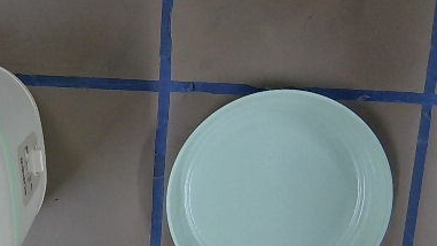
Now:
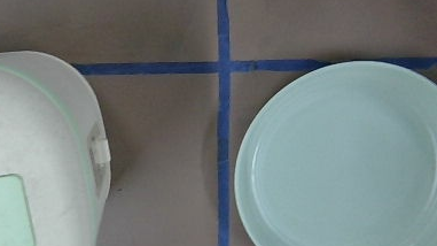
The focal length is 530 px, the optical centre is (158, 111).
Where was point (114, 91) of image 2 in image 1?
[57, 103]
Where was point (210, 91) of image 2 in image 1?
[150, 108]
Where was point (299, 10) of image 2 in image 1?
[238, 38]
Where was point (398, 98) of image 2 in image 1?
[324, 127]
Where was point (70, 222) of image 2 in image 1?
out of view
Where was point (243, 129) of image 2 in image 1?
[178, 147]
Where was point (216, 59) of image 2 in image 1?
[157, 78]
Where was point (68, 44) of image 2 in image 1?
[14, 54]
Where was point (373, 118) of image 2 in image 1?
[301, 145]
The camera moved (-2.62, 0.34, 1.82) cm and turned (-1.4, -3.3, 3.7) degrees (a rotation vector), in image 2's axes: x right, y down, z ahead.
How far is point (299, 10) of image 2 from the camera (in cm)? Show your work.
Match in image 1: (238, 38)
Lens distortion: small
Corrected for the turn = (238, 38) rotated by (1.4, 3.3, -3.7) degrees = (264, 18)
Parallax in x = 264 - 299 = -35 px
Pixels from centre = 264 - 158 = 106 px
Depth = (focal length * move right - pixels from centre * move ahead) / parallax = (530 * (-2.62) - 106 * 1.82) / (-35) = (-1388.6 - 192.92) / (-35) = -1581.52 / (-35) = 45.2 cm
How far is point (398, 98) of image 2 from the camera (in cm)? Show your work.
Match in image 1: (324, 127)
Lens distortion: small
Corrected for the turn = (324, 127) rotated by (1.4, 3.3, -3.7) degrees = (358, 102)
Parallax in x = 358 - 398 = -40 px
Pixels from centre = 358 - 158 = 200 px
Depth = (focal length * move right - pixels from centre * move ahead) / parallax = (530 * (-2.62) - 200 * 1.82) / (-40) = (-1388.6 - 364) / (-40) = -1752.6 / (-40) = 43.8 cm
